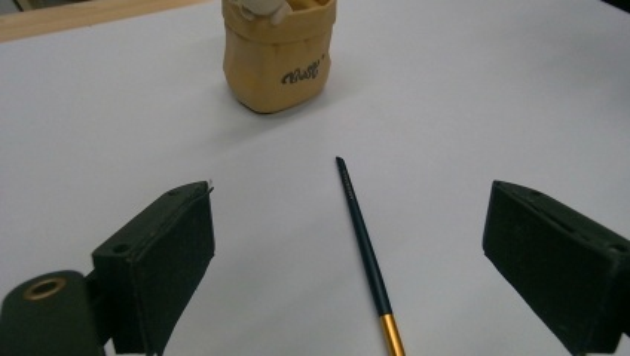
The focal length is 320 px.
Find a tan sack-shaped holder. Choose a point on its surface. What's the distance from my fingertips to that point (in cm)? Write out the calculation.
Where the fingertips would meet: pixel (344, 196), depth ≈ 11.2 cm
Tan sack-shaped holder: pixel (275, 57), depth ≈ 21.0 cm
Ahead = object depth − fingertip depth = 21.0 − 11.2 = 9.8 cm
Right of the fingertips ≈ -3.6 cm
Down from the fingertips ≈ -8.5 cm
Distance = √(ahead² + right² + down²) = √(9.8² + (-3.6)² + (-8.5)²) = 13.5 cm
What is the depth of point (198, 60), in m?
0.284
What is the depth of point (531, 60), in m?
0.333
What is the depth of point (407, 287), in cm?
17.6
